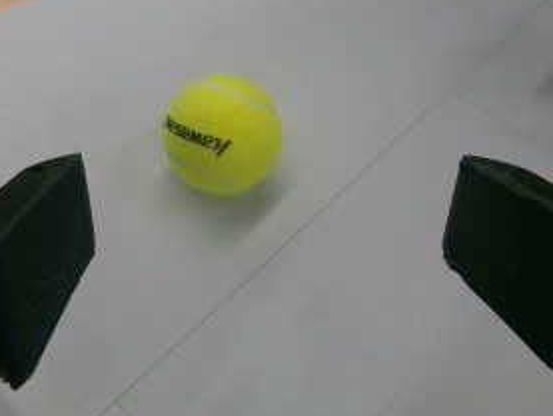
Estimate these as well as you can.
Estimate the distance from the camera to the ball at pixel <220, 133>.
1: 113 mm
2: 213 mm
2

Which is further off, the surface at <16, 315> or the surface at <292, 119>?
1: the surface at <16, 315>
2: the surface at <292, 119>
2

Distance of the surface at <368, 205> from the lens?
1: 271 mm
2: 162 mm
1

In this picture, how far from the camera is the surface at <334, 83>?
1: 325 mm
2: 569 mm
1

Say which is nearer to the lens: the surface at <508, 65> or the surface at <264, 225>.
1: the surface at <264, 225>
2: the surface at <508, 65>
1

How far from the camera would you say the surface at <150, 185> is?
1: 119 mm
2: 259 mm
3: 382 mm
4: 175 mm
2

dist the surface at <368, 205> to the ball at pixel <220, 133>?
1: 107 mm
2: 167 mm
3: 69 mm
1

